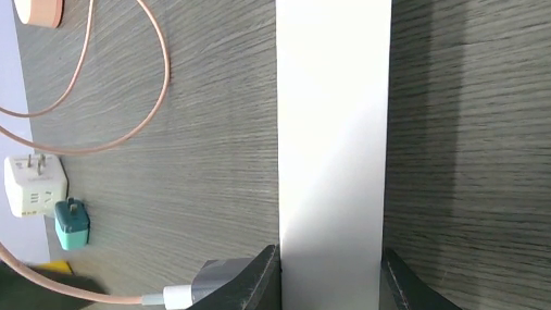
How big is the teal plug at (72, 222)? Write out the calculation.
Actual size ~ 6.0 cm
Opposite edges: (71, 198), (74, 249)
Size in the image = sqrt((74 - 71)**2 + (249 - 198)**2) = 51 px
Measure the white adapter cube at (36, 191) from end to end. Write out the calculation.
Actual size ~ 7.4 cm
Opposite edges: (32, 154), (39, 214)
Size in the image = sqrt((39 - 32)**2 + (214 - 154)**2) = 60 px
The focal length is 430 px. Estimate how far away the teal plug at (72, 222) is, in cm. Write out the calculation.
Depth = focal length * actual size / size in the image = 430 * 6.0 / 51 = 50.6 cm
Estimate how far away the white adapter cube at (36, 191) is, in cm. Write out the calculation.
Depth = focal length * actual size / size in the image = 430 * 7.4 / 60 = 53.0 cm
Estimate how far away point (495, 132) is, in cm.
13.3
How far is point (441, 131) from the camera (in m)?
0.146
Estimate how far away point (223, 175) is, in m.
0.255
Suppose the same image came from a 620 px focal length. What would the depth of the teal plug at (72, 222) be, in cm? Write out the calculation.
Depth = focal length * actual size / size in the image = 620 * 6.0 / 51 = 72.9 cm
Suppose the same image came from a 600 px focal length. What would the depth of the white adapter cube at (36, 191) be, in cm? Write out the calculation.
Depth = focal length * actual size / size in the image = 600 * 7.4 / 60 = 74.0 cm
